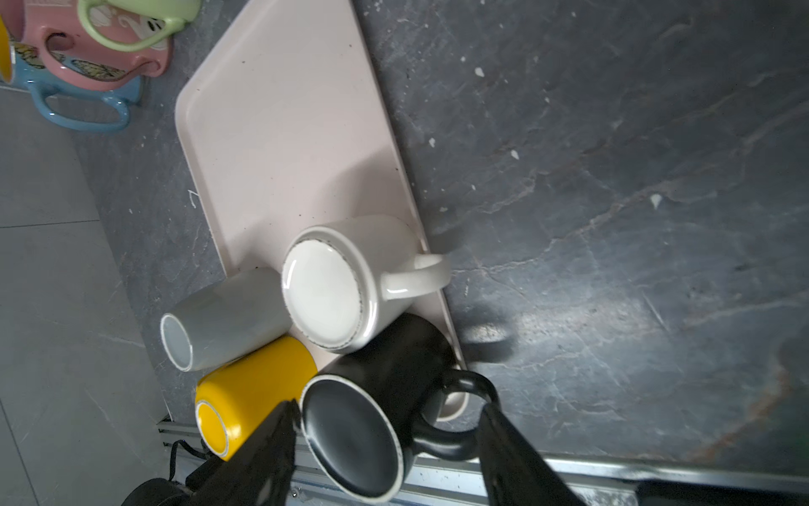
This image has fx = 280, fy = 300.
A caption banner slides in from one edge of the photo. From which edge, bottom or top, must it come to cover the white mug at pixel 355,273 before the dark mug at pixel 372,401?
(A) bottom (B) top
B
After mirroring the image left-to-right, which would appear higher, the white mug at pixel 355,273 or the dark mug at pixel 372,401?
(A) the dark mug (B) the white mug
B
